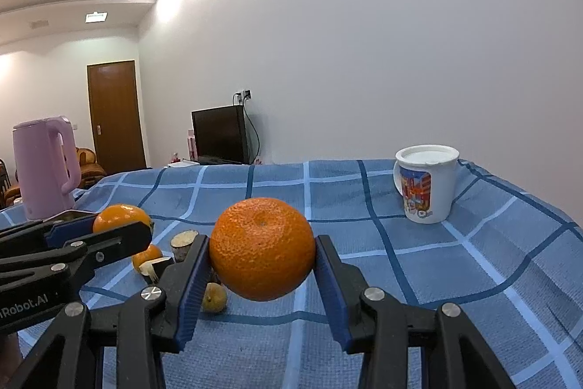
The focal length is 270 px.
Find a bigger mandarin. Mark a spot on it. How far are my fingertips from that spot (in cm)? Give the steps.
Where the fingertips would meet: pixel (263, 246), depth ≈ 12.9 cm
Bigger mandarin: pixel (262, 245), depth ≈ 10.0 cm
Ahead = object depth - fingertip depth = 10.0 - 12.9 = -2.9 cm
Right of the fingertips ≈ 0.0 cm
Down from the fingertips ≈ -0.9 cm
Total distance = √(ahead² + right² + down²) = √((-2.9)² + 0.0² + (-0.9)²) = 3.0 cm
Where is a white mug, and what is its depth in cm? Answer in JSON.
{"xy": [423, 169], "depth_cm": 30.6}
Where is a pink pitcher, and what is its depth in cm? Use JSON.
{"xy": [46, 183], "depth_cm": 44.3}
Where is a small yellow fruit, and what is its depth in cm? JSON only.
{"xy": [214, 302], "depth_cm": 21.1}
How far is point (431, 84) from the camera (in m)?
0.987
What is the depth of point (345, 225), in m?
0.365
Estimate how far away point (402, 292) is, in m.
0.209
